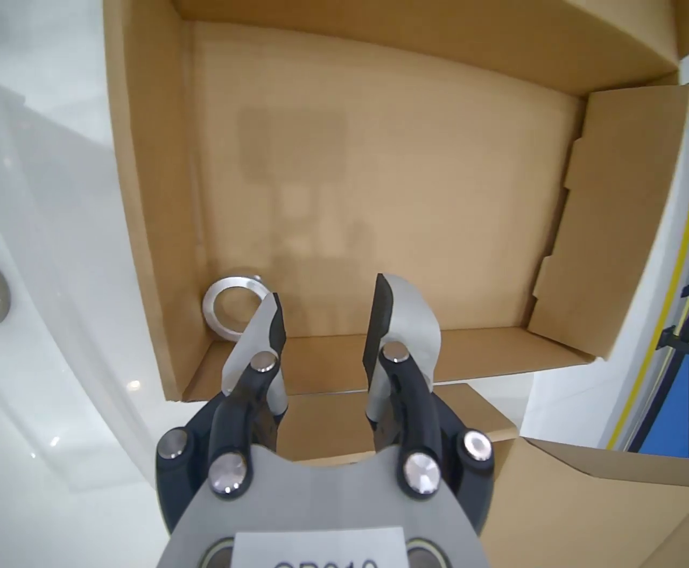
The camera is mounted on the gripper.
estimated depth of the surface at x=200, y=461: 6.7 centimeters
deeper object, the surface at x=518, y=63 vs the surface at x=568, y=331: the surface at x=568, y=331
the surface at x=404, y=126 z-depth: 17.4 centimeters
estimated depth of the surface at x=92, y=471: 22.1 centimeters
